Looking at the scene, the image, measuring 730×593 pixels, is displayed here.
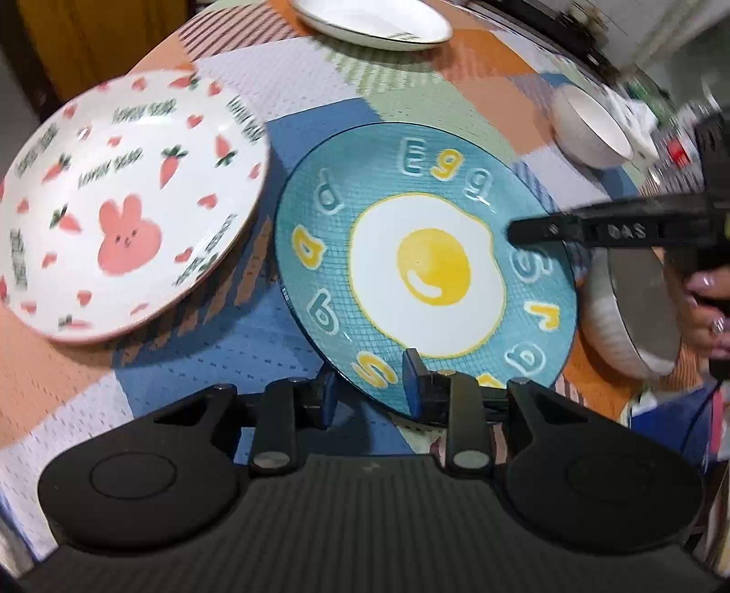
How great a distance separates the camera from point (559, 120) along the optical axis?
309mm

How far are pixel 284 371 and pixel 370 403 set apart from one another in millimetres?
48

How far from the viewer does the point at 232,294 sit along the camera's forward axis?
0.173m

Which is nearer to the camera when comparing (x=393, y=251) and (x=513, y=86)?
(x=393, y=251)

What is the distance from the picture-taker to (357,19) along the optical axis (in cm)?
33.0

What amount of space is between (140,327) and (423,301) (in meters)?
0.162

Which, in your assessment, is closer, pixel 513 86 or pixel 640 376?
pixel 640 376

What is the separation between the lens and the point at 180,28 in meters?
0.255

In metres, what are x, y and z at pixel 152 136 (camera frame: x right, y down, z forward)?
(-0.154, -0.103, 0.189)

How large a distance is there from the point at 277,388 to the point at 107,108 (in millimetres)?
247

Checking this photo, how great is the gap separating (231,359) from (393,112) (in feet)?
0.777

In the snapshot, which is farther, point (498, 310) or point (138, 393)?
point (498, 310)

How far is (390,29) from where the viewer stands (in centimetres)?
33.7

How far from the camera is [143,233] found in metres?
0.166

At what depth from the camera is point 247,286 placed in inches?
6.97

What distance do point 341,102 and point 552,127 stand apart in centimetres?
27.9

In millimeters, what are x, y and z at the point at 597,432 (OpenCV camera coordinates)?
(53, 35, 61)

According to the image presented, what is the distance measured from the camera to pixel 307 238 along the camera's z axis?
18.2 cm

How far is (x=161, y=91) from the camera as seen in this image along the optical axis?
0.187 meters

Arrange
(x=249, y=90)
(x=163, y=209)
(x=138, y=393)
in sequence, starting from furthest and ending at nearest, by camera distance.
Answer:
(x=249, y=90) > (x=163, y=209) > (x=138, y=393)

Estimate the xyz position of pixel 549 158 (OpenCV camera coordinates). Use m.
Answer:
(0.198, -0.135, 0.320)

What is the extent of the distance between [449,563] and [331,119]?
27.4cm

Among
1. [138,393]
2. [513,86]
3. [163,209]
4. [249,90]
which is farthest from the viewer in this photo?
[513,86]
